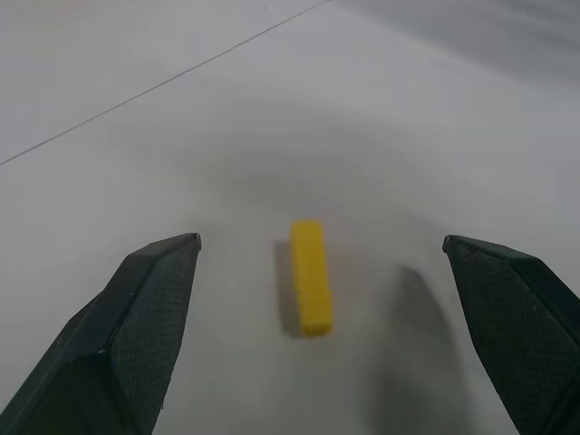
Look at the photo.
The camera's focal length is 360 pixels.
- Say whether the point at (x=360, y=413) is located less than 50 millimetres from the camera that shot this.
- No
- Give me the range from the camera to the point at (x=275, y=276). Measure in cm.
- 11.1 centimetres
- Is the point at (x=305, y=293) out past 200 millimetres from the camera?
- No
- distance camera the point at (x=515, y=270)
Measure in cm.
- 7.1 centimetres
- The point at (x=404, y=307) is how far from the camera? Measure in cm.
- 10.6 centimetres
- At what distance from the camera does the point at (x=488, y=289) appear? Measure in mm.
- 80 millimetres
